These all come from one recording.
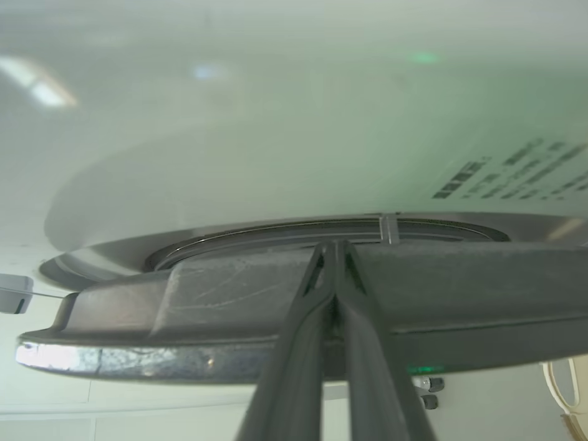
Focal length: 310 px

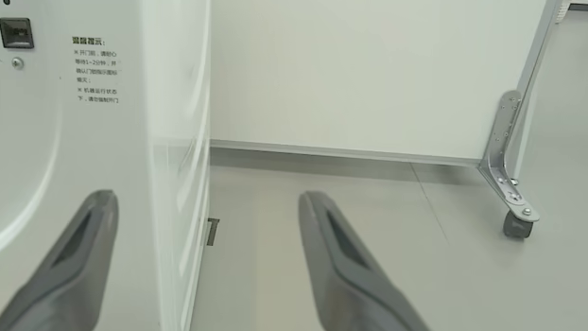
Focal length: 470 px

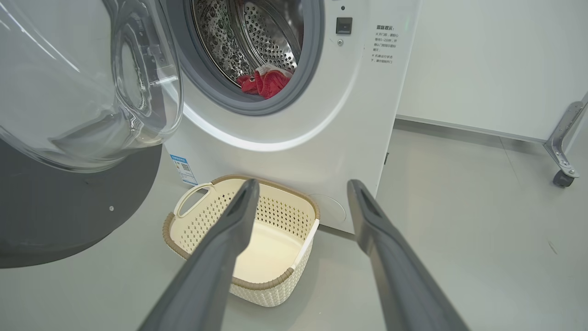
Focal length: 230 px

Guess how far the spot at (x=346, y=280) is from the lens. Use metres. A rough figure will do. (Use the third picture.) Roughly 0.50 m.
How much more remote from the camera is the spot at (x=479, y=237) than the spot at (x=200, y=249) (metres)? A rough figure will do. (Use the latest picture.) About 0.49 m.
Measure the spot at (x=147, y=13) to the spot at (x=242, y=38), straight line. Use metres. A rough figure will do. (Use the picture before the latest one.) Approximately 0.65 m.
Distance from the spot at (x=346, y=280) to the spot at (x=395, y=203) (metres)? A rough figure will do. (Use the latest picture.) My estimate is 0.30 m.
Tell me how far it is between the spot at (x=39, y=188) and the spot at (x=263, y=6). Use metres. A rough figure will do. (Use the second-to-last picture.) Estimated: 0.66 m.
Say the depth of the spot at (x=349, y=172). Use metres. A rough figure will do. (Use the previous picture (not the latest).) The spot at (x=349, y=172) sits about 1.14 m away.
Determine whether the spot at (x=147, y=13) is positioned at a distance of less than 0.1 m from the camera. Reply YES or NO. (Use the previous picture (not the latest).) NO
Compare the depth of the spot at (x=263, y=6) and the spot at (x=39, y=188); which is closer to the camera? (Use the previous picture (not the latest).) The spot at (x=39, y=188).
